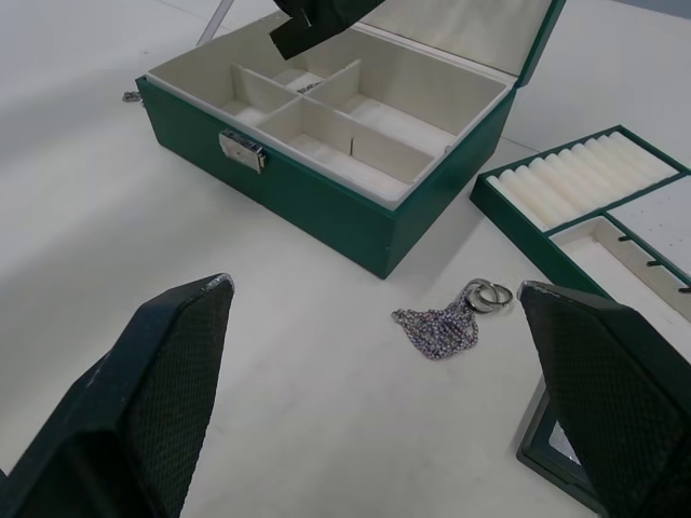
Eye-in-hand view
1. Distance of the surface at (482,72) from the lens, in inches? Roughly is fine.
12 in
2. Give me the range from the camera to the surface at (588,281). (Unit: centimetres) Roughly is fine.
24 cm
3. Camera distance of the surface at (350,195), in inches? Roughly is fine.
9 in
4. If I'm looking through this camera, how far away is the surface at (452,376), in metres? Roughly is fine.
0.22 m
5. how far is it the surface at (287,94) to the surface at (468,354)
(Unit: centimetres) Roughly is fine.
23 cm
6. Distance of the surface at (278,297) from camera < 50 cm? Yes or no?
yes
